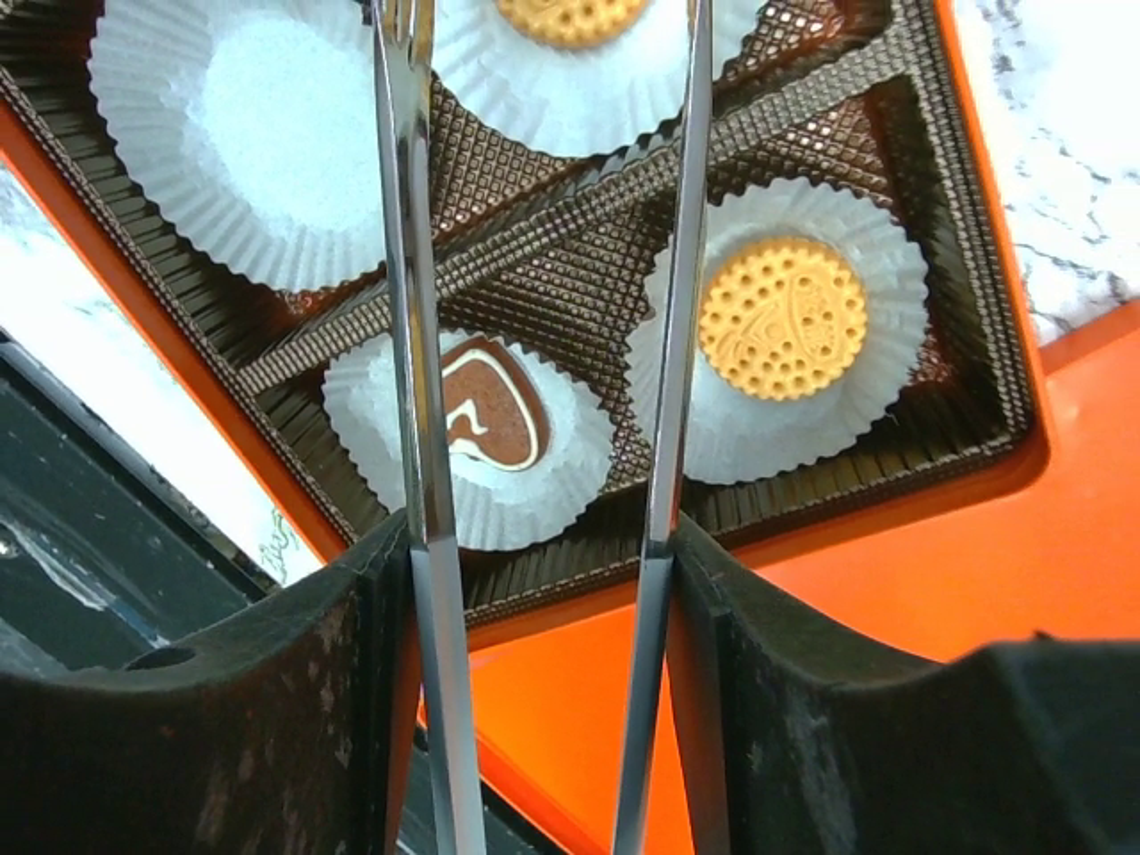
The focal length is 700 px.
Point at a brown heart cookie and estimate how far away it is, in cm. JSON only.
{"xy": [496, 417], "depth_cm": 23.1}
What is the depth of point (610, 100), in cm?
18.3
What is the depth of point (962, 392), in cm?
19.5
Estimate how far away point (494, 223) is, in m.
0.180
